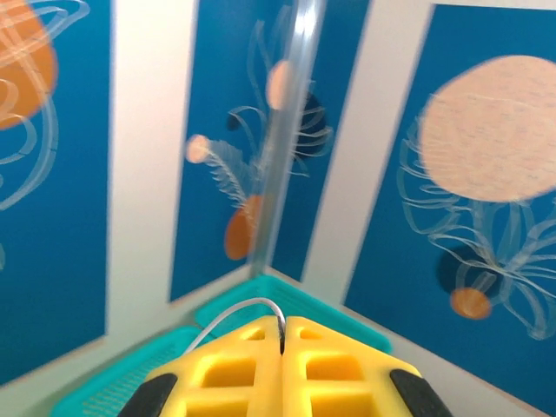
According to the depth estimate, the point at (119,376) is 53 cm from the camera.
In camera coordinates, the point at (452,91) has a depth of 58 cm.
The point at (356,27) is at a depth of 65 cm.
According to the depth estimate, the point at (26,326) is 44 cm from the camera.
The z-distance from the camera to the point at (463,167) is 59 cm.
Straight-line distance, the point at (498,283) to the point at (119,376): 65 cm.
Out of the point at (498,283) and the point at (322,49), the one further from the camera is the point at (322,49).
